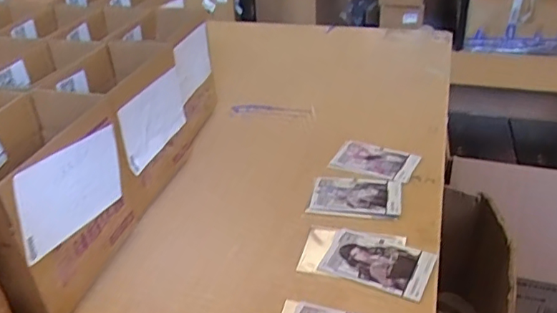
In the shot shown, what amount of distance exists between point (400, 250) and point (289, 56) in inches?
35.07

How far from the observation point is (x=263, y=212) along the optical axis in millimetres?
585

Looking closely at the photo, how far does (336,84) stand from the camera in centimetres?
134.2

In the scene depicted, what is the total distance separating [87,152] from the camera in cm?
45.4

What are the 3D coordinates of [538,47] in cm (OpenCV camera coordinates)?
(128.0, -53.7, 254.8)

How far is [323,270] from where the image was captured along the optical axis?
1.631 ft

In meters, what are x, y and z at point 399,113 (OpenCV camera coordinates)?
(0.307, -0.109, 1.312)

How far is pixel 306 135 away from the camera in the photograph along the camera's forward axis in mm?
725

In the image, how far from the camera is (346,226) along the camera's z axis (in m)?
0.55

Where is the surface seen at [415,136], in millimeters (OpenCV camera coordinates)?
(370, -54, 1398)

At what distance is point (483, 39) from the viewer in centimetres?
271.5

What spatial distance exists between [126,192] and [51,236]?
0.386ft

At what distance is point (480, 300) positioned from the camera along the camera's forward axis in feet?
2.91

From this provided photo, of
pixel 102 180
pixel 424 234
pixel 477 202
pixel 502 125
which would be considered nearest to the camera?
pixel 102 180

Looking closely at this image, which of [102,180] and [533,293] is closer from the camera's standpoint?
[102,180]

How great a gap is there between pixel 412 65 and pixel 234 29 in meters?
0.47

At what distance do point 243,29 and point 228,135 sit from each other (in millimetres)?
629

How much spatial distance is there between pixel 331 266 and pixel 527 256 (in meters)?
0.62

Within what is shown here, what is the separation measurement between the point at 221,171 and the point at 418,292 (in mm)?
293

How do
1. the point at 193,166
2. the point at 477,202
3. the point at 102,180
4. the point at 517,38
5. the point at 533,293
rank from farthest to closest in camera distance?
the point at 517,38 > the point at 533,293 > the point at 477,202 > the point at 193,166 > the point at 102,180

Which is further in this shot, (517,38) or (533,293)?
(517,38)

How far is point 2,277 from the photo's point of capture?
407 millimetres

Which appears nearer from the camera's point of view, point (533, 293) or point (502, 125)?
point (533, 293)
